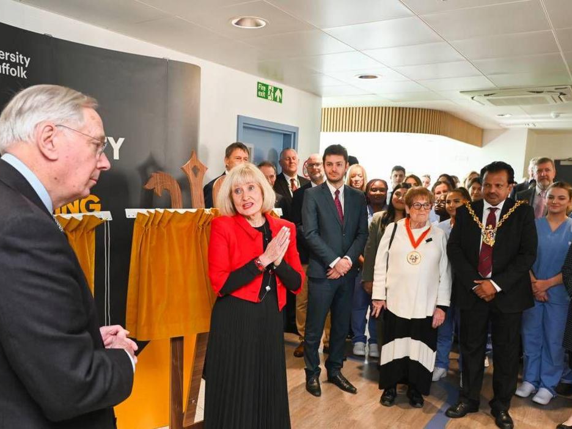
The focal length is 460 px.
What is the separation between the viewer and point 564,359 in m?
3.53

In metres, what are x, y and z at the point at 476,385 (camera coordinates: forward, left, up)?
(3.14, -1.26, -1.13)

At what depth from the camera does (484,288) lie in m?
2.94

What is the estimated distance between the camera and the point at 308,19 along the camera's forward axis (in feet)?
11.7

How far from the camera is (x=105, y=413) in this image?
1.16m

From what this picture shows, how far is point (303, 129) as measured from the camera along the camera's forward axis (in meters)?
6.65

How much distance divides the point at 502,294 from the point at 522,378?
1.21 metres

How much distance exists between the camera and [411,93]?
7.02m

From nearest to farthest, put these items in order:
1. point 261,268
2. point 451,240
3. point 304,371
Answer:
point 261,268, point 451,240, point 304,371

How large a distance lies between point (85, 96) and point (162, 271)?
1296 millimetres

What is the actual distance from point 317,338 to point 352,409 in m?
0.51

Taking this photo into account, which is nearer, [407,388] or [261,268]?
[261,268]

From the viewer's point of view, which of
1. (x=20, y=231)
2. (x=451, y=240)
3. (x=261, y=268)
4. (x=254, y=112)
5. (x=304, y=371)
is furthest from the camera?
(x=254, y=112)

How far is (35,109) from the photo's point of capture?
1.01 metres

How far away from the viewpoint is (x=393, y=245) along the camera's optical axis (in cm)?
312

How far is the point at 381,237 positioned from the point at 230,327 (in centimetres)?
182

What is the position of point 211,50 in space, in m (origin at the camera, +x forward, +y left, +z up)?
(4.53, 0.75, 1.63)

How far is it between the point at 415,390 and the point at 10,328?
293cm

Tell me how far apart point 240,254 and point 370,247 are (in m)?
1.73

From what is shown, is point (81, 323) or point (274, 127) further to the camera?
point (274, 127)

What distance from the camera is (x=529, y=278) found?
3015 millimetres

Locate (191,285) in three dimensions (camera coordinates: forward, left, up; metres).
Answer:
(2.38, 0.50, -0.37)

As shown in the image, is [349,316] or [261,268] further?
[349,316]
